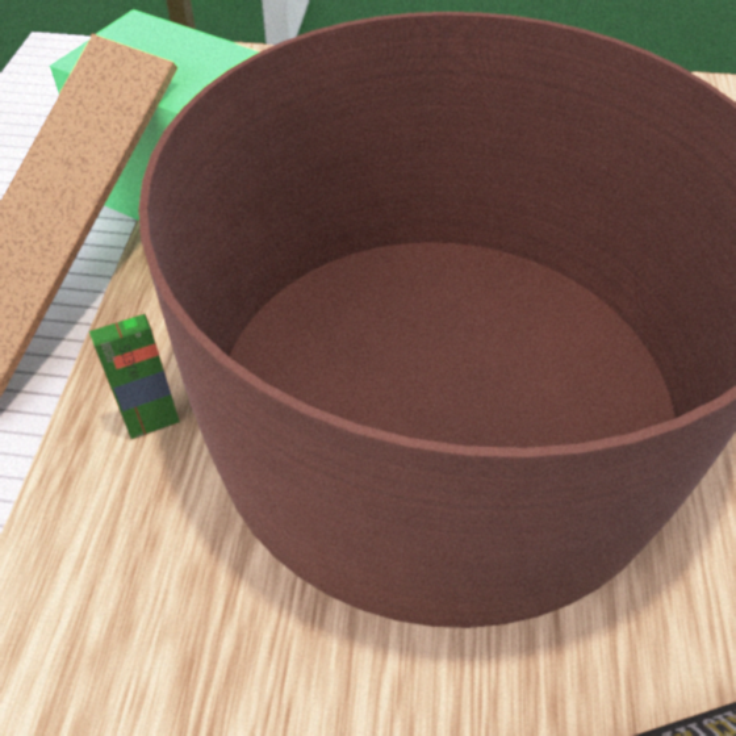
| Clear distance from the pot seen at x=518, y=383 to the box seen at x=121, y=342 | 9 millimetres |
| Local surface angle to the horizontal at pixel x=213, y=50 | 0 degrees |
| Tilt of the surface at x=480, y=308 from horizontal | 0 degrees |
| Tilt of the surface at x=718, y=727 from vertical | 46 degrees |
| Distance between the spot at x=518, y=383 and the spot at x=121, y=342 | 164 millimetres |
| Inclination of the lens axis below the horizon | 51 degrees |
